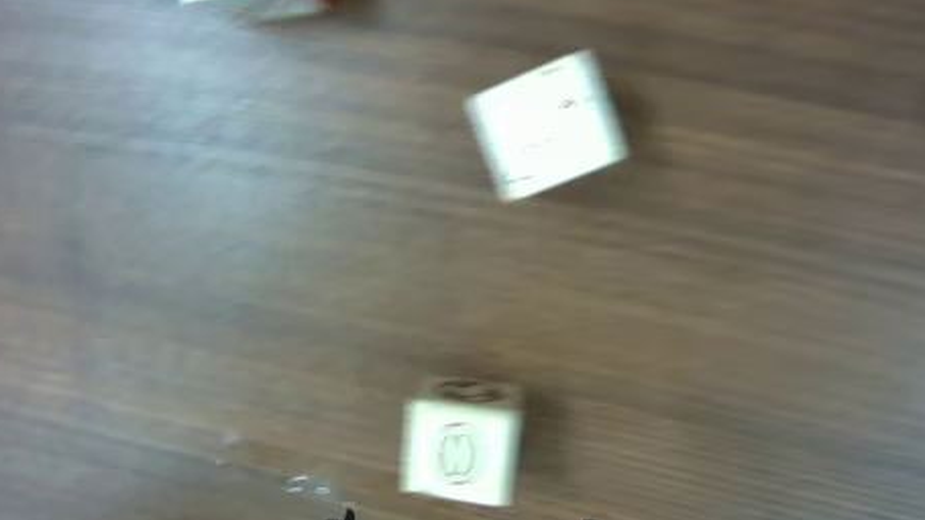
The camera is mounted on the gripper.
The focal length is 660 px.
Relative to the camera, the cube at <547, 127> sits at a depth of 17.4 cm.
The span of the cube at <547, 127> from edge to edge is 3.5 cm.
